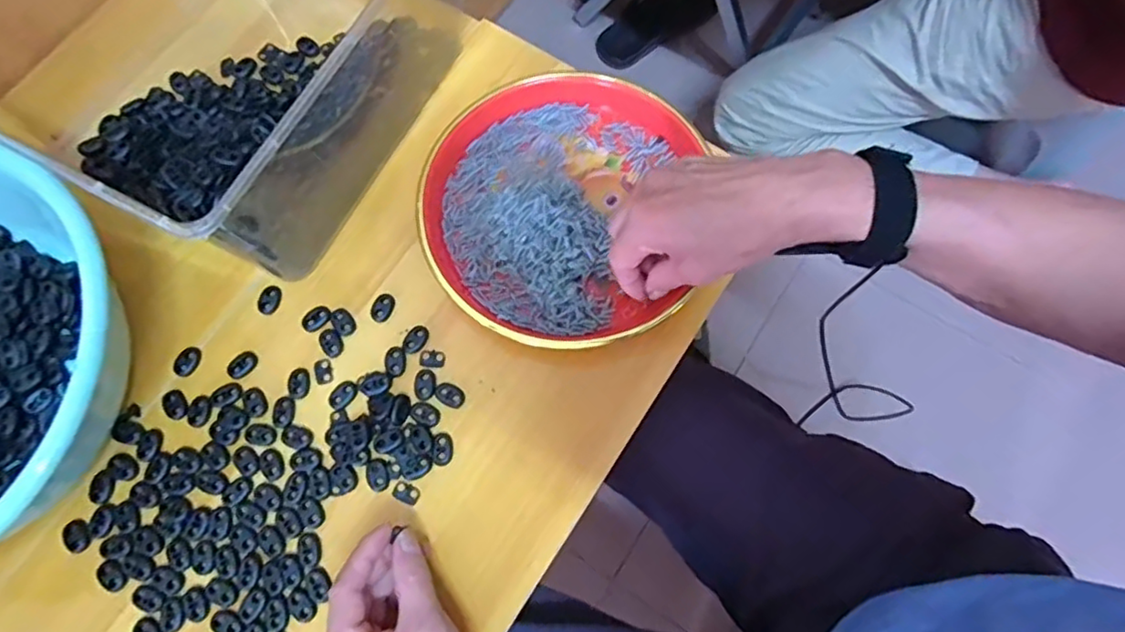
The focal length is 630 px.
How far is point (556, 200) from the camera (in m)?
0.461
